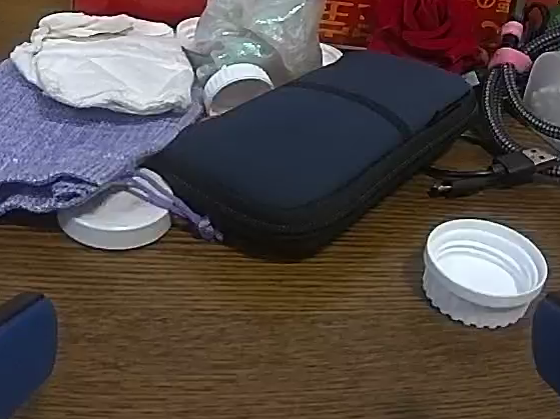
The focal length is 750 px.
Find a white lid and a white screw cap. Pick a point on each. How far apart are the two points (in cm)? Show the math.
White lid: at (113, 222), depth ≈ 23.7 cm
White screw cap: at (484, 272), depth ≈ 23.4 cm
Difference across the image ≈ 12.1 cm
Depth difference = 23.7 − 23.4 = 0.3 cm
Total distance = √(difference across the image² + depth difference²) = √(12.1² + 0.3²) = 12.1 cm
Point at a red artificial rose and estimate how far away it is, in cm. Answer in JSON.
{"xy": [427, 22], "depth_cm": 35.7}
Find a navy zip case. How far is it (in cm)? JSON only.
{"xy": [322, 147], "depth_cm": 25.9}
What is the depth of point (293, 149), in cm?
25.6
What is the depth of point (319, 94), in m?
0.29
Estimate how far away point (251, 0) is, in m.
0.31
